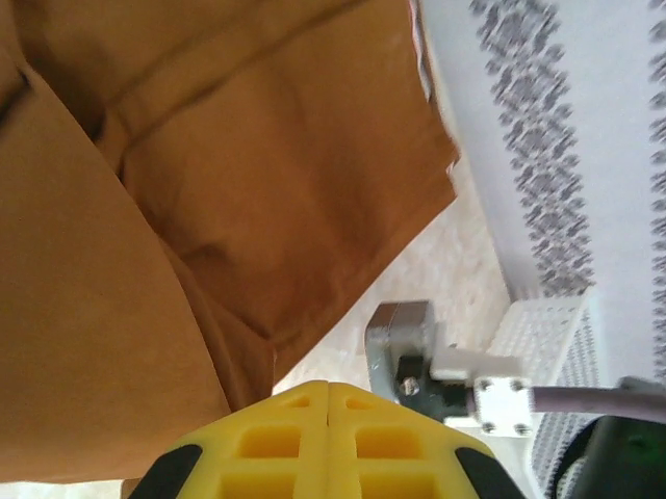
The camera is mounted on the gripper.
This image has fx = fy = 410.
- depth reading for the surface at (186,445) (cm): 6.4
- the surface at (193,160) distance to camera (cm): 21.4
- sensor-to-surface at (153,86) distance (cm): 19.2
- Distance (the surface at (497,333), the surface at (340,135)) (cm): 43.0
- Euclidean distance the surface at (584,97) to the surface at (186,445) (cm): 44.9
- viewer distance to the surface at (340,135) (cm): 28.0
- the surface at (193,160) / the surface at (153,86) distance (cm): 3.9
